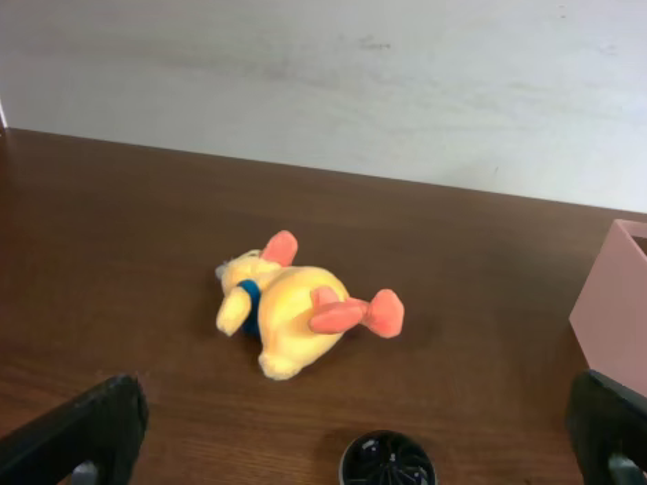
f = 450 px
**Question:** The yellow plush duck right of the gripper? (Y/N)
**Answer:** N

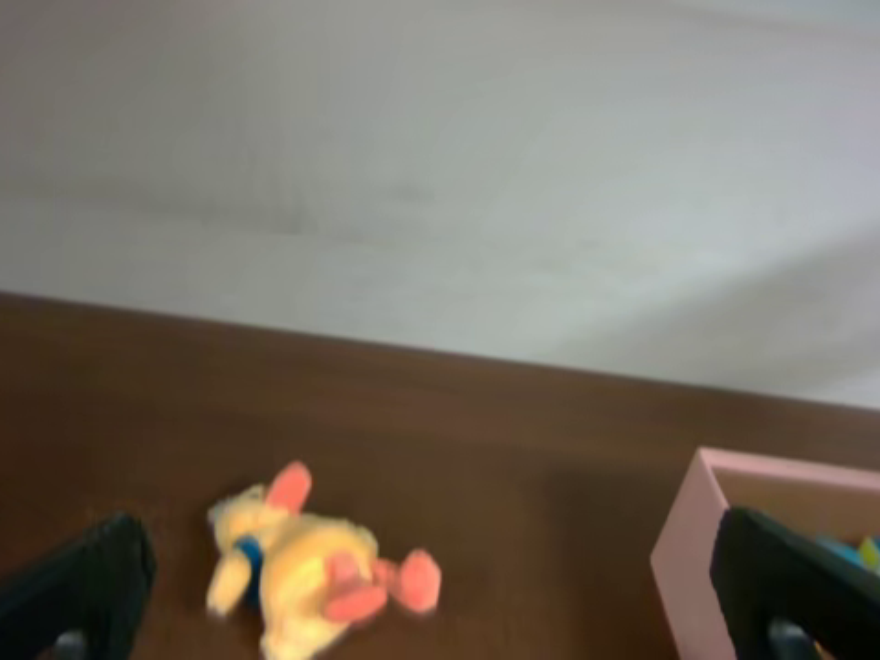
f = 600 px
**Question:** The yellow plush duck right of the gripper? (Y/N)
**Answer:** N

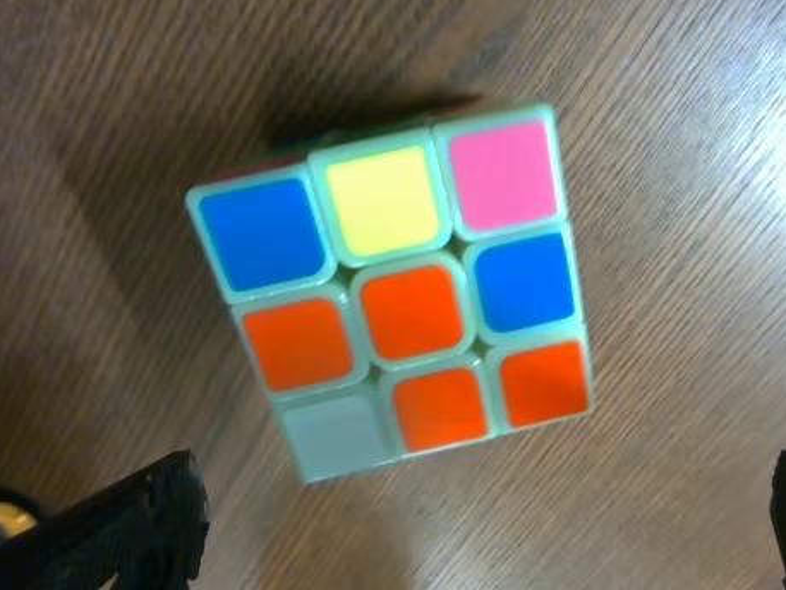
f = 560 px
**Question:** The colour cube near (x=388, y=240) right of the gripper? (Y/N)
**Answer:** N

